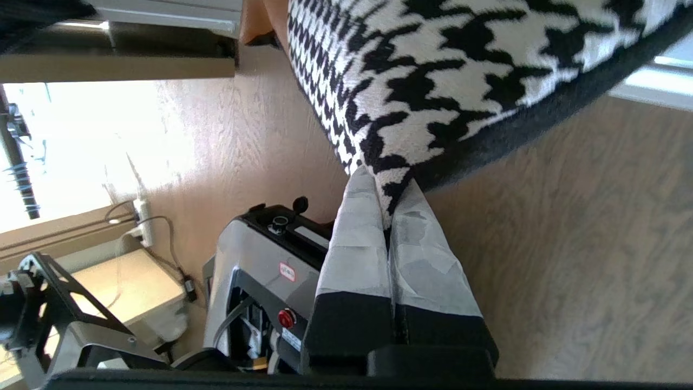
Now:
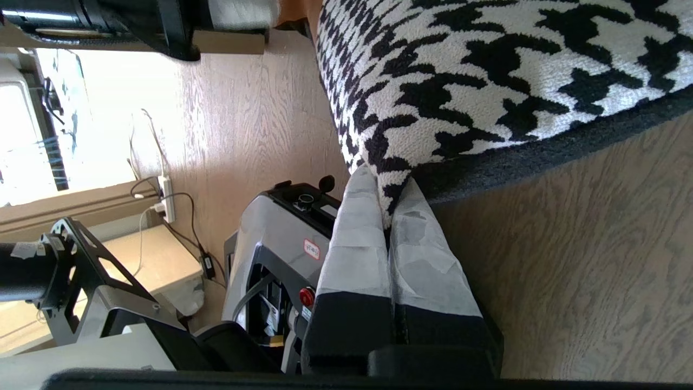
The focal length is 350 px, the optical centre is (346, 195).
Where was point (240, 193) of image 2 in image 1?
[218, 214]
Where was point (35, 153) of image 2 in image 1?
[4, 181]
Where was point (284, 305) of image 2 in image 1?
[266, 326]
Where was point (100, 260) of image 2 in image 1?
[72, 294]
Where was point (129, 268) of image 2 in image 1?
[104, 298]
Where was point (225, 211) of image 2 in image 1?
[204, 233]
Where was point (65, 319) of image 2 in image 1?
[36, 359]
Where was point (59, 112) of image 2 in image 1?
[28, 138]
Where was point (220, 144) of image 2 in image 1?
[196, 166]
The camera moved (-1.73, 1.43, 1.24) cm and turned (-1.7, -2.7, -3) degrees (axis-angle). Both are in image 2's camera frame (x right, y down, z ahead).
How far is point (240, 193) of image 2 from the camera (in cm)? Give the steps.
In image 1: (218, 214)
Lens distortion: small
Without the rotation = (218, 214) rotated by (1.7, 2.7, 3) degrees = (236, 197)
Disparity in x = 236 - 240 = -4 px, too small to triangulate
Depth by eye ≈ 110.7 cm
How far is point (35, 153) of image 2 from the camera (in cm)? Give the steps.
In image 1: (4, 181)
Lens distortion: small
Without the rotation = (4, 181) rotated by (1.7, 2.7, 3) degrees = (36, 155)
Disparity in y = 155 - 153 = 2 px, too small to triangulate
Depth by eye ≈ 274.2 cm
